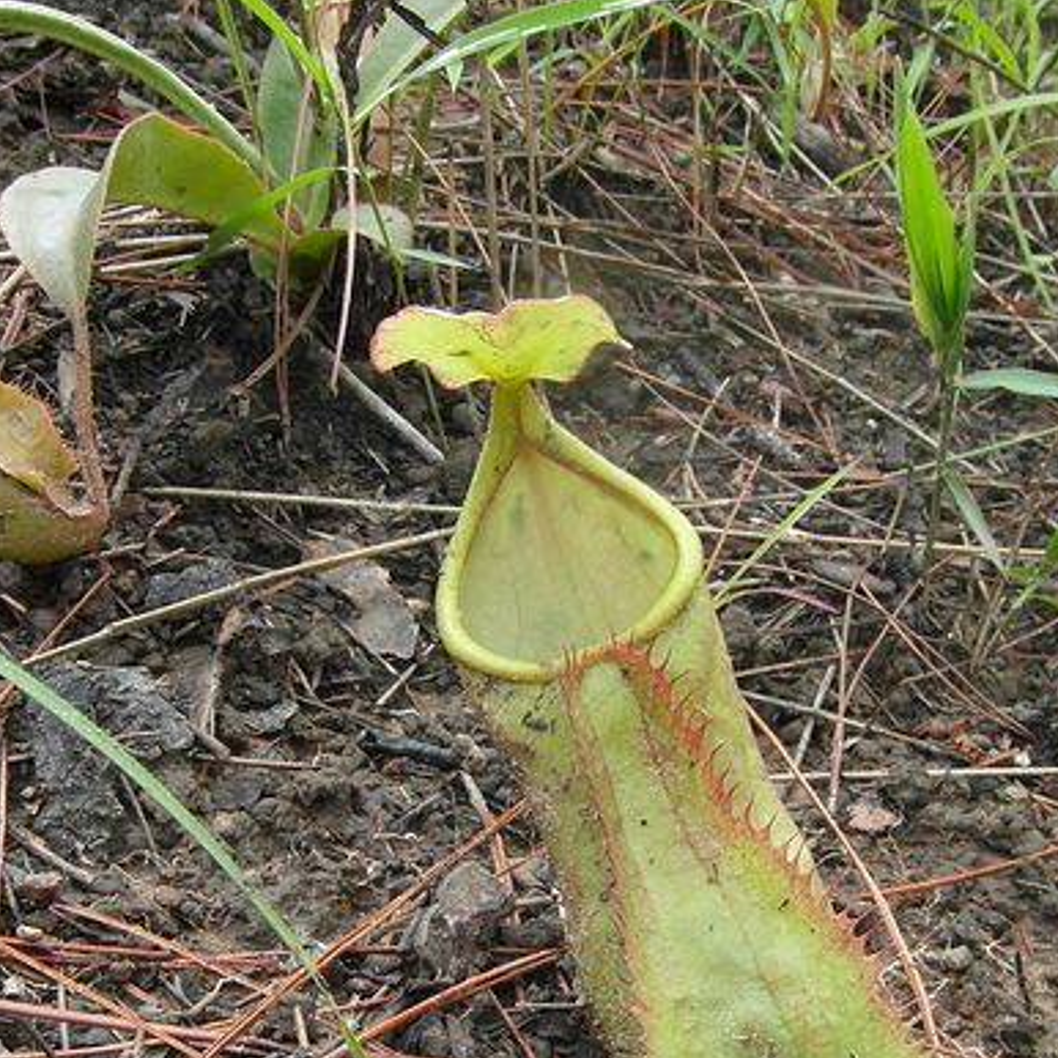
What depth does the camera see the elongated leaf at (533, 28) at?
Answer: Estimated at 291 mm.
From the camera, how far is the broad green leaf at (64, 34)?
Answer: It's 316 mm away.
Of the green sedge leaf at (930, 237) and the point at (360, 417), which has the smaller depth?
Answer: I'd say the green sedge leaf at (930, 237).
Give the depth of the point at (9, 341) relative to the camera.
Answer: Estimated at 360 mm.
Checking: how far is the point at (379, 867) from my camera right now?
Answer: About 296 mm from the camera.
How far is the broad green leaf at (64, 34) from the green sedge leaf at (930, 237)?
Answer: Roughly 163 mm.
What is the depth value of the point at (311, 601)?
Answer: Around 338 mm.
